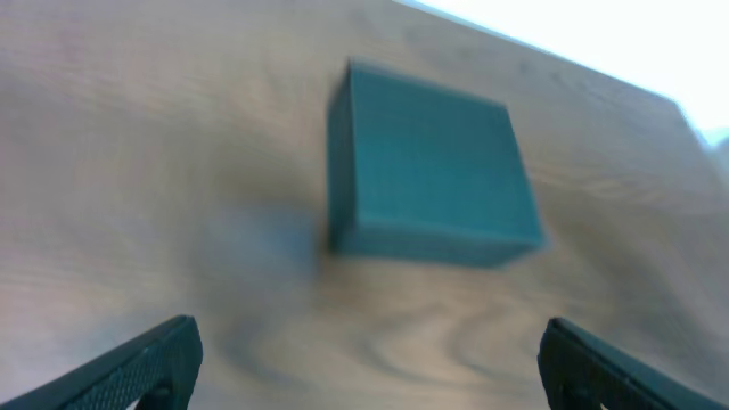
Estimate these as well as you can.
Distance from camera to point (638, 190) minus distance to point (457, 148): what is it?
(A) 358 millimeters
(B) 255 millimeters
B
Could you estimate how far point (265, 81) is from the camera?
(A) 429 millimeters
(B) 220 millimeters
A
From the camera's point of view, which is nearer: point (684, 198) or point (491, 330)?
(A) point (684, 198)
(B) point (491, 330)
B
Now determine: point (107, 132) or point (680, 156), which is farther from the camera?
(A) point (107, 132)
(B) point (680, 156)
B
